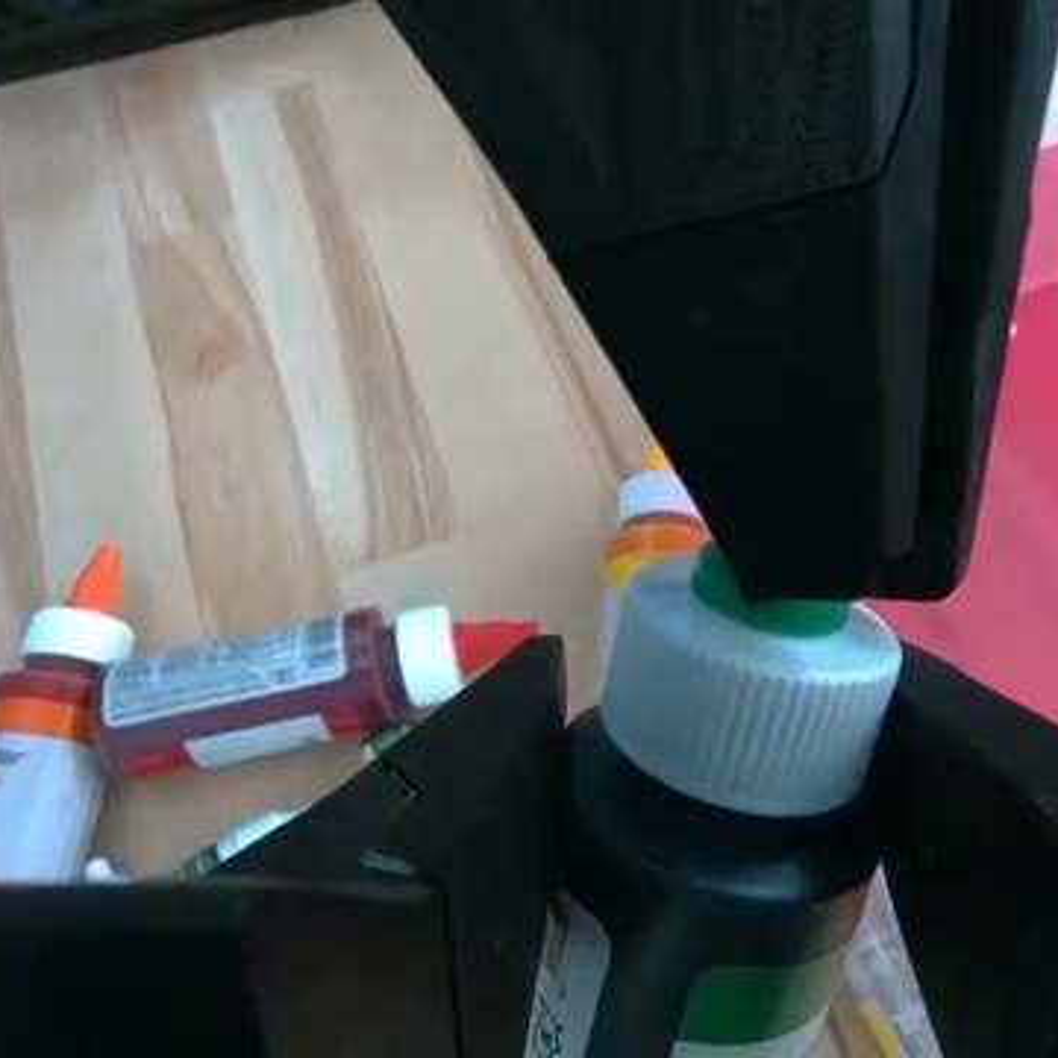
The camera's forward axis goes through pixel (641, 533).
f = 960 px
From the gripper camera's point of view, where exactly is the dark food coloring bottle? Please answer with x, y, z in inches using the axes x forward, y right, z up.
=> (3.3, 0.2, -1.1)
